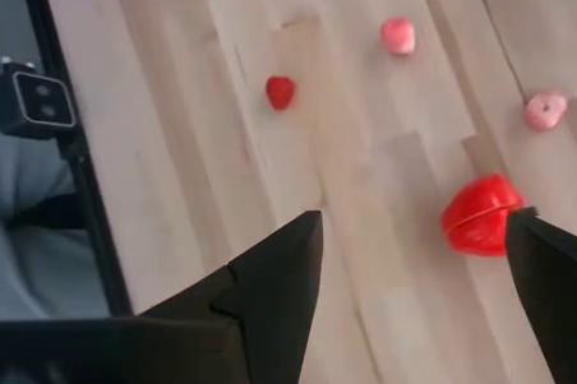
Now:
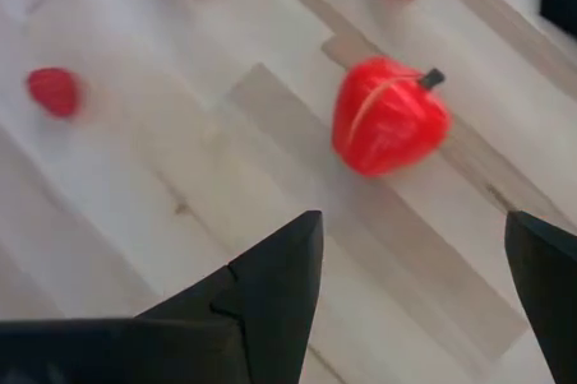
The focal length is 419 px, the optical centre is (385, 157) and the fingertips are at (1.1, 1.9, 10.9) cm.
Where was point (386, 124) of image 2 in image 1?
[485, 230]
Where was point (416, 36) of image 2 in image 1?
[532, 162]
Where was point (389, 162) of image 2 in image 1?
[474, 250]
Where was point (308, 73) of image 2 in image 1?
[444, 152]
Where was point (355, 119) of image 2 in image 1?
[467, 218]
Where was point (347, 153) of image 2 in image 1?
[450, 231]
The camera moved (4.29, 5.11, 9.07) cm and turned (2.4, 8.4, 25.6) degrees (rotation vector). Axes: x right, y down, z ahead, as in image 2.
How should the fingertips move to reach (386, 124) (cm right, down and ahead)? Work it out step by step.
In image 1: (485, 230)
Lens distortion: small
Without the rotation = (485, 230) rotated by (-2.4, -8.4, -25.6) degrees = (449, 209)
Parallax in y = 209 - 124 = 85 px
Pixels from centre = 209 - 157 = 52 px
Depth = (focal length · move down - pixels from centre · move ahead) / parallax = (419 · 5.11 - 52 · 9.07) / 85 = (2141.09 - 471.64) / 85 = 1669.45 / 85 = 19.6 cm
Right of the camera = (x - centre x) · depth / focal length = (386 - 385) · 19.6 / 419 = 0.0 cm
Down from the camera = (y - centre y) · depth / focal length = (124 - 157) · 19.6 / 419 = -1.5 cm
Offset = (right, down, depth) - fingertips = (0.0, -1.5, 19.6) - (1.1, 1.9, 10.9) = (-1.1, -3.4, 8.7) cm
Is that point where the fingertips would close? no
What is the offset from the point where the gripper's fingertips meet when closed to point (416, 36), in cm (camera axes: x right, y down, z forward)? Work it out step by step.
In image 1: (532, 162)
Lens distortion: small
Without the rotation = (532, 162) rotated by (-2.4, -8.4, -25.6) degrees = (460, 130)
Parallax in y = 130 - 36 = 94 px
Pixels from centre = 130 - 157 = -27 px
Depth = (focal length · move down - pixels from centre · move ahead) / parallax = (419 · 5.11 - (-27) · 9.07) / 94 = (2141.09 - (-244.89)) / 94 = 2385.98 / 94 = 25.4 cm
Right of the camera = (x - centre x) · depth / focal length = (416 - 385) · 25.4 / 419 = 1.9 cm
Down from the camera = (y - centre y) · depth / focal length = (36 - 157) · 25.4 / 419 = -7.3 cm
Offset = (right, down, depth) - fingertips = (1.9, -7.3, 25.4) - (1.1, 1.9, 10.9) = (0.8, -9.2, 14.5) cm
Is that point where the fingertips would close? no
